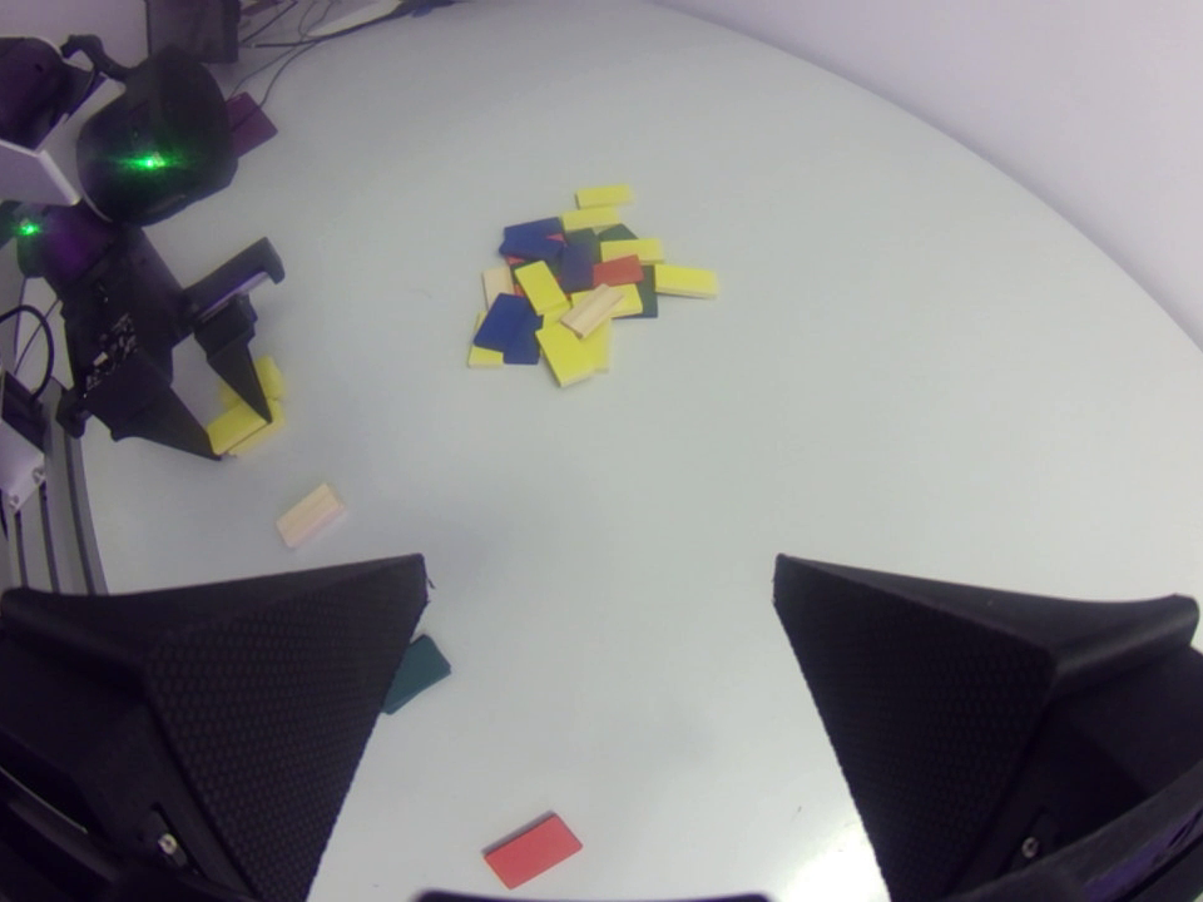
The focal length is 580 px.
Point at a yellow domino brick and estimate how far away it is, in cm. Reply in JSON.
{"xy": [693, 283], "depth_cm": 36.5}
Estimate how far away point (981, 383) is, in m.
0.330
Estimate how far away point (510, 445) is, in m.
0.316
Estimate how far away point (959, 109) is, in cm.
48.1
